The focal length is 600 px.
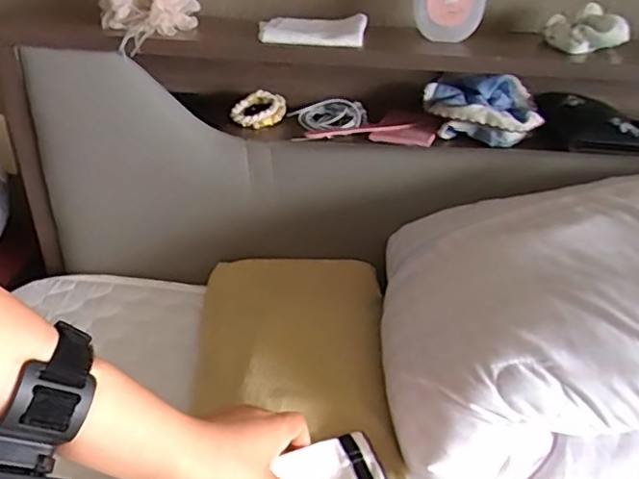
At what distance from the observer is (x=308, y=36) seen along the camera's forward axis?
22.32 inches

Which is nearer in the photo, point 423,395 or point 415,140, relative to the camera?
point 423,395

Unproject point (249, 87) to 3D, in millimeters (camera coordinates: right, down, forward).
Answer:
(-80, -175, 689)

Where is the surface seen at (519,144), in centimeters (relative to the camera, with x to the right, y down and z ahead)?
(21.2, -10.1, 63.6)

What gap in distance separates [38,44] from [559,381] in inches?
21.52

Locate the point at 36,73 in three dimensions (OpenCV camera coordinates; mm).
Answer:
(-273, -160, 577)

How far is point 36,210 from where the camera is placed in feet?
2.176

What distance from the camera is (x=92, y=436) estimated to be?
0.301m

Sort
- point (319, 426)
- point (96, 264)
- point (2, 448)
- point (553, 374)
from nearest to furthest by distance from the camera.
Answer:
point (2, 448) → point (553, 374) → point (319, 426) → point (96, 264)

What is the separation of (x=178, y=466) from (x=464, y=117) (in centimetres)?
45.0

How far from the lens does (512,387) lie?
407 millimetres

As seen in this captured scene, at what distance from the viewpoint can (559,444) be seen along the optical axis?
0.442 m

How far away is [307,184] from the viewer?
2.118ft

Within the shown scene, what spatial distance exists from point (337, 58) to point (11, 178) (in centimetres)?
49.0

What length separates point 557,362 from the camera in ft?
1.338

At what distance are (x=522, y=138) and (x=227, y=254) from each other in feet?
1.114

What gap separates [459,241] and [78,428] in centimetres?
34.5

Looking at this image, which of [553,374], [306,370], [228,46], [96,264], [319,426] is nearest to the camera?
[553,374]

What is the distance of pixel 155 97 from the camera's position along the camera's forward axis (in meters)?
0.598

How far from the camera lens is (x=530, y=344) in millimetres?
416

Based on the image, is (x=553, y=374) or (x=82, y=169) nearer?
(x=553, y=374)

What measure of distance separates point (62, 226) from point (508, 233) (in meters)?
0.467

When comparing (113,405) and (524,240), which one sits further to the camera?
(524,240)
